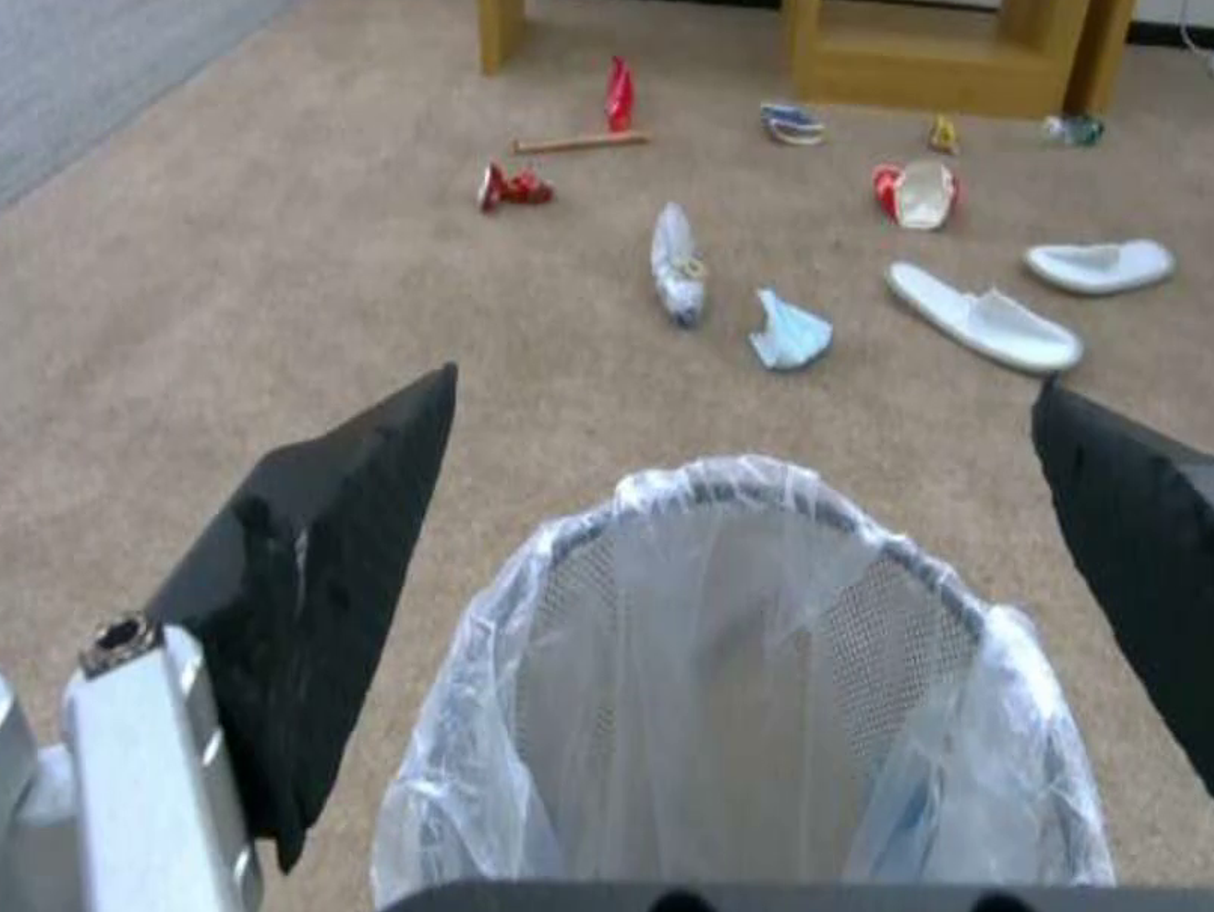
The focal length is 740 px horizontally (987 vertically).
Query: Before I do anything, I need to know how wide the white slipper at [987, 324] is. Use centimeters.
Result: 7.6 centimeters
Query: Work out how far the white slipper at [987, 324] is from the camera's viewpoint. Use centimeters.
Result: 95.4 centimeters
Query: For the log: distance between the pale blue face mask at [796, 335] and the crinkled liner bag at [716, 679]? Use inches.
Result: 22.2 inches
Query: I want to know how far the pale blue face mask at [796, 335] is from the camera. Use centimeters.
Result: 90.0 centimeters
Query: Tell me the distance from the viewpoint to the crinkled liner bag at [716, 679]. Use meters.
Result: 0.376 meters
